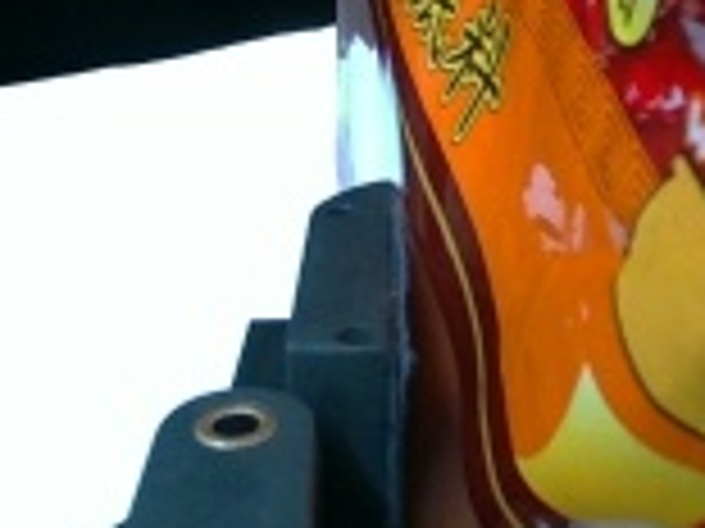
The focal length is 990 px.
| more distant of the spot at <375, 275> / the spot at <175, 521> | the spot at <375, 275> |
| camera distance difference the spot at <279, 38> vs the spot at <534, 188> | 574mm |
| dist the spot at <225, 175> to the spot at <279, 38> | 140mm |
